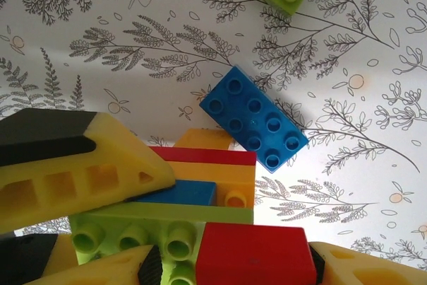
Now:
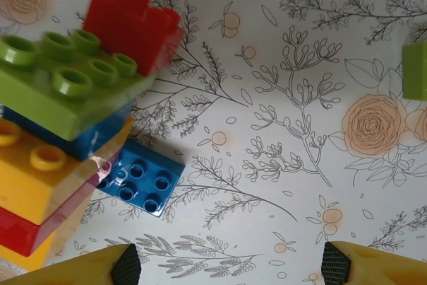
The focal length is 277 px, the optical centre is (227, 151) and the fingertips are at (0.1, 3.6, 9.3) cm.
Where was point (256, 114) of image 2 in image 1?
[401, 57]
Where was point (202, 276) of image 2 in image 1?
[311, 221]
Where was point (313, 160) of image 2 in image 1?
out of view
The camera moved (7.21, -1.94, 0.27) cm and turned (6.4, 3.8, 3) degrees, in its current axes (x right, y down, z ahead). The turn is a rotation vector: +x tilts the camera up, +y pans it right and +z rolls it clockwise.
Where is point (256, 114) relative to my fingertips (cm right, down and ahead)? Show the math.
Match in image 1: (401, 57)
Lens distortion: small
Without the rotation = (401, 57) rotated by (-6.4, -3.8, -3) degrees = (367, 85)
Shift in x = 367 - 256 = 111 px
Pixels from centre = 367 - 227 = 140 px
Depth = (focal length * move right - pixels from centre * move ahead) / shift = (277 * 7.21 - 140 * 0.27) / 111 = (1997.17 - 37.8) / 111 = 1959.37 / 111 = 17.7 cm
Right of the camera = (x - centre x) * depth / focal length = (256 - 227) * 17.7 / 277 = 1.9 cm
Down from the camera = (y - centre y) * depth / focal length = (114 - 151) * 17.7 / 277 = -2.4 cm
From the fingertips = (right, down, depth) - fingertips = (1.9, -2.4, 17.7) - (0.1, 3.6, 9.3) = (1.8, -6.0, 8.4) cm
Between the fingers? no
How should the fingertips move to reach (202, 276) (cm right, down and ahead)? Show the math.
Match in image 1: (311, 221)
Lens distortion: small
Without the rotation = (311, 221) rotated by (-6.4, -3.8, -3) degrees = (298, 249)
Shift in x = 298 - 202 = 96 px
Pixels from centre = 298 - 227 = 71 px
Depth = (focal length * move right - pixels from centre * move ahead) / shift = (277 * 7.21 - 71 * 0.27) / 96 = (1997.17 - 19.17) / 96 = 1978 / 96 = 20.6 cm
Right of the camera = (x - centre x) * depth / focal length = (202 - 227) * 20.6 / 277 = -1.9 cm
Down from the camera = (y - centre y) * depth / focal length = (276 - 151) * 20.6 / 277 = 9.3 cm
From the fingertips = (right, down, depth) - fingertips = (-1.9, 9.3, 20.6) - (0.1, 3.6, 9.3) = (-2.0, 5.7, 11.3) cm
Between the fingers? no
